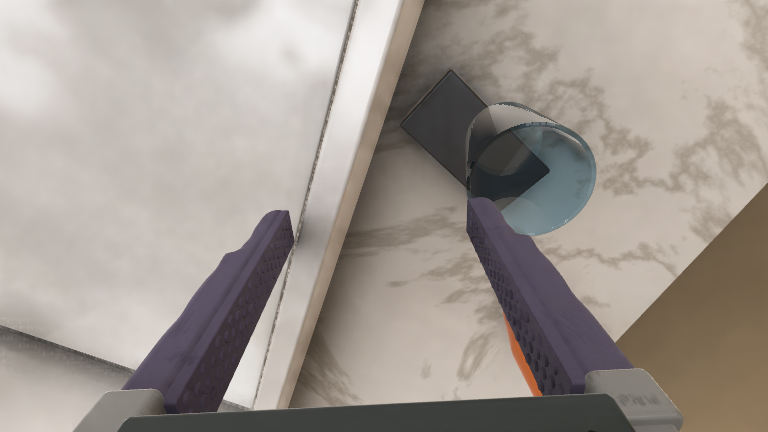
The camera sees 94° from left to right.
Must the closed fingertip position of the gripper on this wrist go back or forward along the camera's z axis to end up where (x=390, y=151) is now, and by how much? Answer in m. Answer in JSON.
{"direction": "forward", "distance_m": 0.111}

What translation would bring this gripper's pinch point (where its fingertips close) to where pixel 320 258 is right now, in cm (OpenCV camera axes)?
(-2.8, 1.8, 0.5)

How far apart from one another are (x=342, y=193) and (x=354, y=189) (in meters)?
0.056

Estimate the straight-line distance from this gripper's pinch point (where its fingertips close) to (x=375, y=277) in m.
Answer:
0.178

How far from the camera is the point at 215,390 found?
0.090 meters

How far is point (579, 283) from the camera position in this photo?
31.2 cm

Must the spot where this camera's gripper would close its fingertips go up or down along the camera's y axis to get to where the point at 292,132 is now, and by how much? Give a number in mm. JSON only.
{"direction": "up", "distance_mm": 64}

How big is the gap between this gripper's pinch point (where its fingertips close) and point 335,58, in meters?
0.134

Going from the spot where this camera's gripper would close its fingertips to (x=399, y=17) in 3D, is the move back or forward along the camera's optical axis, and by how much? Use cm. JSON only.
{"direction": "back", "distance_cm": 4.5}

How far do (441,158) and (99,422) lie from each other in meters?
0.227

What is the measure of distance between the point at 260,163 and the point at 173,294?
0.186m

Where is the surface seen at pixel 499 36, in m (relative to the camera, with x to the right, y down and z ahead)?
(0.075, -0.116, 0.234)

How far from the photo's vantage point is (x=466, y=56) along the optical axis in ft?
0.794

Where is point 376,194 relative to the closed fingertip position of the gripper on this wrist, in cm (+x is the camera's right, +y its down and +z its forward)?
(-0.4, -2.0, 13.0)

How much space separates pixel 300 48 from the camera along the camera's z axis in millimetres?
242

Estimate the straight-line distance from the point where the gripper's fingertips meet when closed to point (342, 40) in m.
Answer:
0.137

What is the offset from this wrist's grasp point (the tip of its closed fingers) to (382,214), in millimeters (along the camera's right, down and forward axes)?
(1, -3, 138)

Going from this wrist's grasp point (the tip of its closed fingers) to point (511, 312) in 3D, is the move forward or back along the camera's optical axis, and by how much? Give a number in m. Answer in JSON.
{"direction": "back", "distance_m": 0.059}

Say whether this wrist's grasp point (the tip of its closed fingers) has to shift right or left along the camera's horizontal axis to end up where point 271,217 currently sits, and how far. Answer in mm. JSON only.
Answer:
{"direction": "left", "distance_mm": 46}

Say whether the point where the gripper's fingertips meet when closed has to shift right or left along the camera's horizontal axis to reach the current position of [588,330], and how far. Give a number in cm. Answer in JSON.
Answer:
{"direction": "right", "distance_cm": 5.0}
